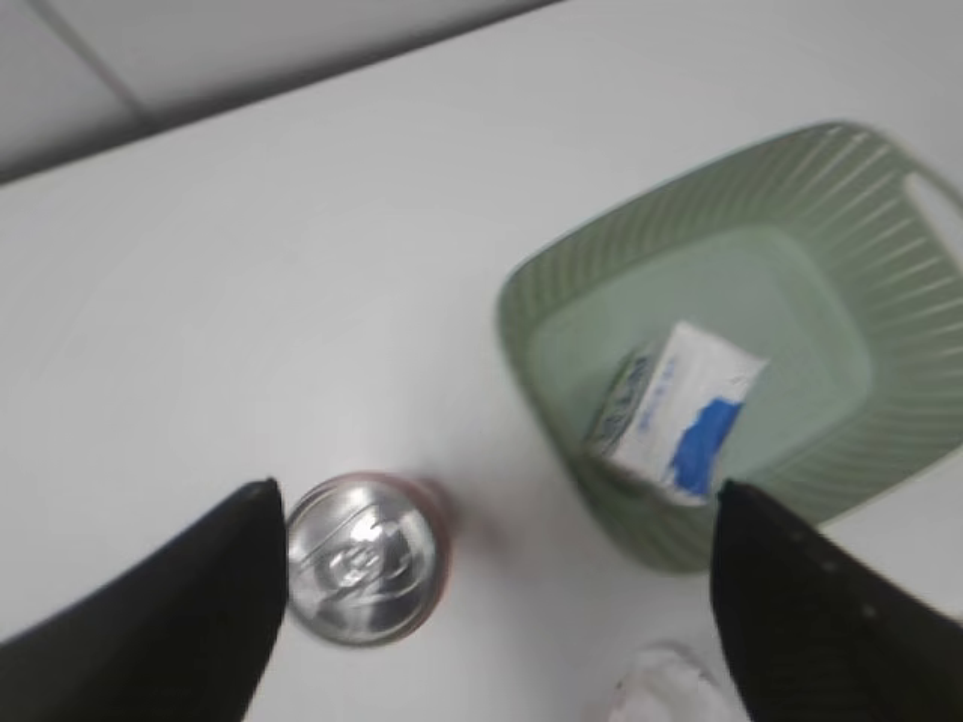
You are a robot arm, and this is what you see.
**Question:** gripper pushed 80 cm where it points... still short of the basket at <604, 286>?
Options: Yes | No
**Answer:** No

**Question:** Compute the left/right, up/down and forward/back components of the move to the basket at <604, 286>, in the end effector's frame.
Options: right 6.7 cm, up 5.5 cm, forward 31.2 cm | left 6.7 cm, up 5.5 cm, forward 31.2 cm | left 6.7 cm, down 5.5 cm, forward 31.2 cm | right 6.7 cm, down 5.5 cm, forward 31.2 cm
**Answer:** right 6.7 cm, down 5.5 cm, forward 31.2 cm

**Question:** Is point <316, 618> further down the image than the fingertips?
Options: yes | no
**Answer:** yes

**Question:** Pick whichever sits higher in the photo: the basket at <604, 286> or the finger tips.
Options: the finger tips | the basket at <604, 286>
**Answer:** the basket at <604, 286>

